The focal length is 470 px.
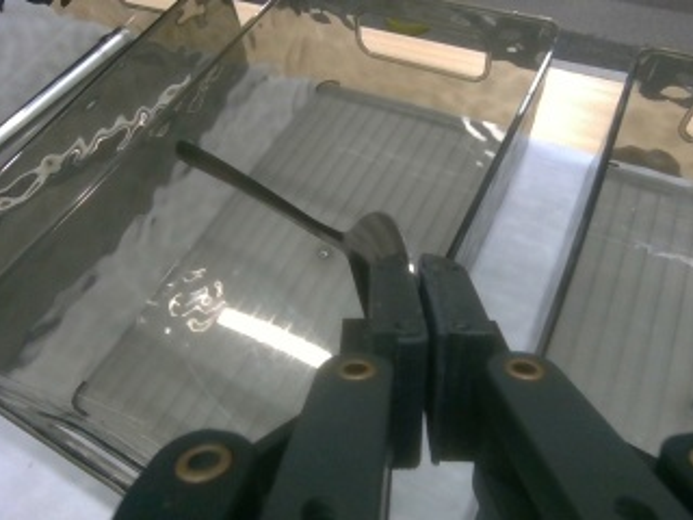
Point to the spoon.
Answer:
[271,202]

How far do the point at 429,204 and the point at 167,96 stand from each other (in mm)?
165

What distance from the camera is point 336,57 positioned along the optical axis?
12.41 inches

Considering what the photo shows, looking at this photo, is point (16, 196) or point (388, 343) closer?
point (388, 343)

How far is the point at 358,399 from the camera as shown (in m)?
0.063

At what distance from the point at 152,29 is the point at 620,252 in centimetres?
27.8

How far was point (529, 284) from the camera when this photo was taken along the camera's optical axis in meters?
0.237

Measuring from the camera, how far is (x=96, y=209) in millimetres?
210

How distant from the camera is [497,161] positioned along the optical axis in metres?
0.186

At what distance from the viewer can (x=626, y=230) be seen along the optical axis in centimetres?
24.5

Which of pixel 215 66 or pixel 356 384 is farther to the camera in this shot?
pixel 215 66

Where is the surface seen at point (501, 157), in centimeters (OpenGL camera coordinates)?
(6.3, 4.2, -18.7)

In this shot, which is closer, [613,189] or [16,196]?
[16,196]

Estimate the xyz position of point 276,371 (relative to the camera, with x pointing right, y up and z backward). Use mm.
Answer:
(-33, -54, -229)

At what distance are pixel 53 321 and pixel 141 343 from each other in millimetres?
44

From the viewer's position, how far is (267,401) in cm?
22.2

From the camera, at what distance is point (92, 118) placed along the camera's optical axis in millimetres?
245

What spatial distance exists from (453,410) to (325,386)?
0.024 metres
